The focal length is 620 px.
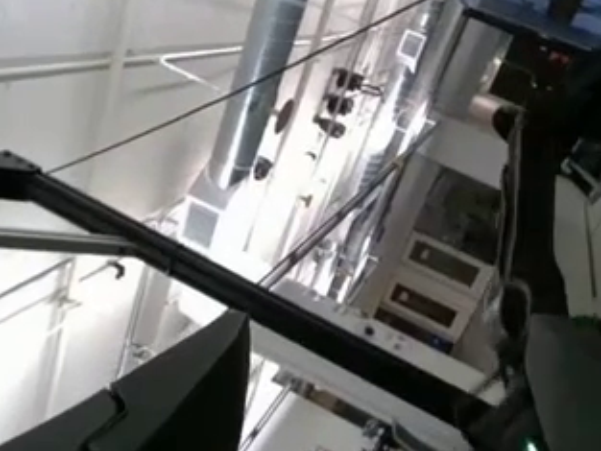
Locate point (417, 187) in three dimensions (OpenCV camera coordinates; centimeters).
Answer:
(106.6, -34.7, 559.5)

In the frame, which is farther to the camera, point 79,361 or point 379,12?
point 379,12

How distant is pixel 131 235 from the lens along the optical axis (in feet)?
2.681

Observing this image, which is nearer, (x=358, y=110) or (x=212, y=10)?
(x=212, y=10)

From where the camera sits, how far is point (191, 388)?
0.075 meters

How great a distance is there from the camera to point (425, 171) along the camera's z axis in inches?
219.40

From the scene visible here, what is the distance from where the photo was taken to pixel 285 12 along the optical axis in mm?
3630

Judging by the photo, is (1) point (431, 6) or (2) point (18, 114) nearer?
(2) point (18, 114)

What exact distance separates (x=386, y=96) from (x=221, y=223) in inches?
85.59

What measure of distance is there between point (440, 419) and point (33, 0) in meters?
2.622

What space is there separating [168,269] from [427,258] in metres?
4.913

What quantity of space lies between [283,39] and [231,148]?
78.9 centimetres

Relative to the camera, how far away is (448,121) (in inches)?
217.27

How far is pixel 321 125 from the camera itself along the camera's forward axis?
5.458m

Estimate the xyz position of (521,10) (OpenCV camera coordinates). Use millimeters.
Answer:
(476, -463, 1316)

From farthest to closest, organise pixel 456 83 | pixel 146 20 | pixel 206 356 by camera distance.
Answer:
pixel 456 83, pixel 146 20, pixel 206 356

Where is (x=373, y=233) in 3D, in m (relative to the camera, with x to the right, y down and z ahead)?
(0.676, 0.071, 5.686)

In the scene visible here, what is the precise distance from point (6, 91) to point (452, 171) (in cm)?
379.6

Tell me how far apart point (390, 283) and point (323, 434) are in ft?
4.838

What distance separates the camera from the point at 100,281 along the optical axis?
162.90 inches

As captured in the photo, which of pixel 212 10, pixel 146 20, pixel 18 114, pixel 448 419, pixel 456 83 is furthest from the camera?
pixel 456 83

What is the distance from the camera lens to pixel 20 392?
12.712 feet

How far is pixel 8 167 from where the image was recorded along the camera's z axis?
2.757 feet
